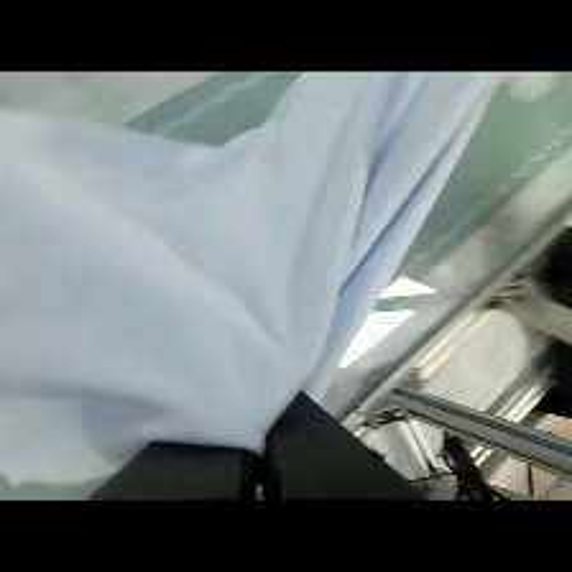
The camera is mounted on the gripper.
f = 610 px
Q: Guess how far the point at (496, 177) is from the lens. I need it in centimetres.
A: 66.5
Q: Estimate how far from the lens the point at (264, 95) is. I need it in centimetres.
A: 52.1
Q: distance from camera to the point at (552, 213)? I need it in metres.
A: 0.714
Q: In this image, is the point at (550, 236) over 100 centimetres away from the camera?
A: No.
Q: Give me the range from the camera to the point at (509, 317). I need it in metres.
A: 0.665
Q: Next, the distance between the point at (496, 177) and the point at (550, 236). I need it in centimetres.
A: 9.9
